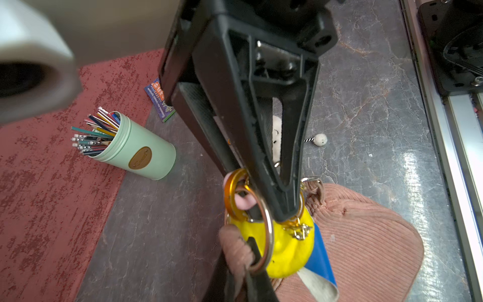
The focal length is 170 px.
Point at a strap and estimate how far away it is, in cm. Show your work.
Location: (231, 248)
Edge pixels: (225, 260), (251, 251)
Size in the image = √((251 - 225)² + (260 - 251)²) = 28 px
Real size ≈ 1.2 cm
Distance from the camera = focal length × real size / size in the image = 170 × 1.2 / 28 = 7.3 cm
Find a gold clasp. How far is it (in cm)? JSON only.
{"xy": [227, 195], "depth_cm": 8.8}
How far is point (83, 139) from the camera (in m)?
0.359
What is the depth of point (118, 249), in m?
0.422
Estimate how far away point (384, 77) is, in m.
0.317
